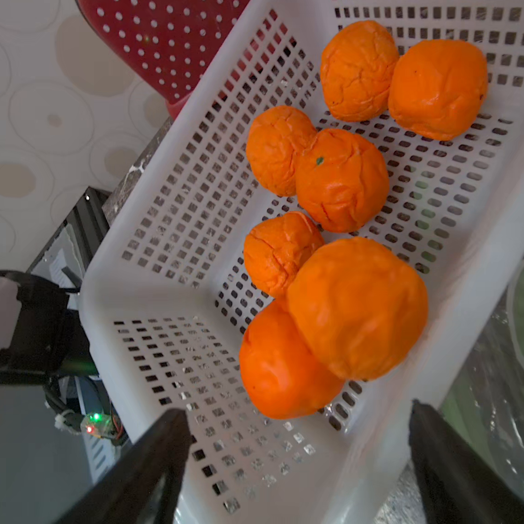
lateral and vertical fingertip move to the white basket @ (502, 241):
Right 79 millimeters, up 36 millimeters
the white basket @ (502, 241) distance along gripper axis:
47 millimeters
